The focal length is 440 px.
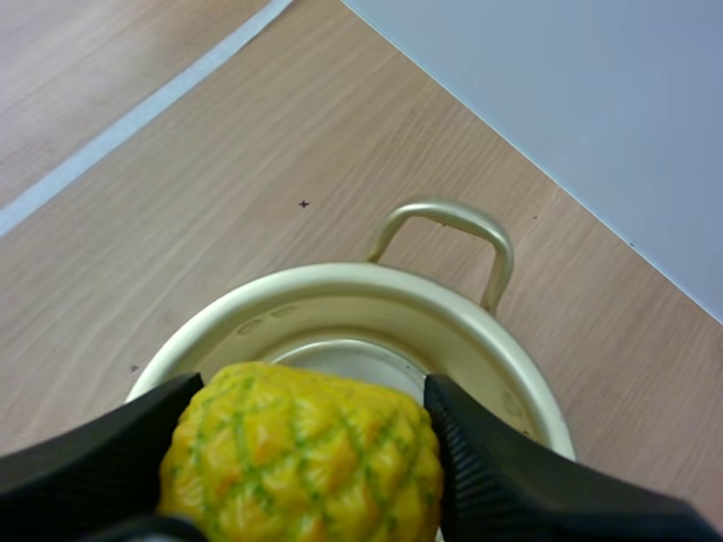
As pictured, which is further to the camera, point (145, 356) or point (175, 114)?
point (175, 114)

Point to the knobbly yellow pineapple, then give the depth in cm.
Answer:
(303,446), 8.0 cm

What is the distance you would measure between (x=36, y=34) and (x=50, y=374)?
0.201 metres

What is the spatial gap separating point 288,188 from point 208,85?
0.082 metres

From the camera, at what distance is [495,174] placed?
262mm

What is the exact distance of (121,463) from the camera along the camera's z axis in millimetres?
83

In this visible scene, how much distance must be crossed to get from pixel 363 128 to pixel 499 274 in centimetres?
11.8

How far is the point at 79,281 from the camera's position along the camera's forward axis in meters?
0.226

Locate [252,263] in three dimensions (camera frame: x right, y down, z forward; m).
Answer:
(-0.060, -0.006, 0.236)

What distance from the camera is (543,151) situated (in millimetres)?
267

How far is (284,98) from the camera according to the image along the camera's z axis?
26.2 centimetres

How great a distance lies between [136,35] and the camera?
26.3 cm

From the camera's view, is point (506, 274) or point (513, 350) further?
point (506, 274)

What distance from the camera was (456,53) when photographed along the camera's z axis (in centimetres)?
27.7

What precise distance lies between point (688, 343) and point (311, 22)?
29.8 cm

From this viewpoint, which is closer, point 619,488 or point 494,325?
point 619,488

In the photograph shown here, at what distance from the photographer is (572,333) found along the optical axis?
9.52 inches

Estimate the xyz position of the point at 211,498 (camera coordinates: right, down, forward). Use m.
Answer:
(-0.027, 0.040, 0.078)
